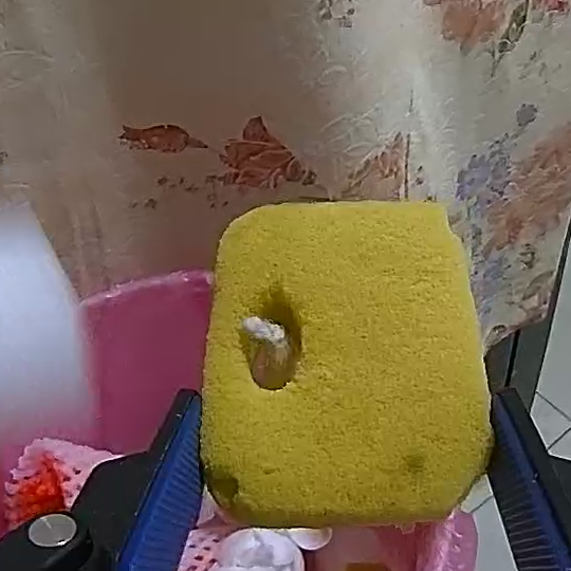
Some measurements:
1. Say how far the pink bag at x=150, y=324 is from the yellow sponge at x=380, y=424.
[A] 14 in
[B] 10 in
[B]
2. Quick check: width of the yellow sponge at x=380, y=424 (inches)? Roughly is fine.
2 in.
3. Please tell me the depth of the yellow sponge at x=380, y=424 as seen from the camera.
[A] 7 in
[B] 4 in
[B]
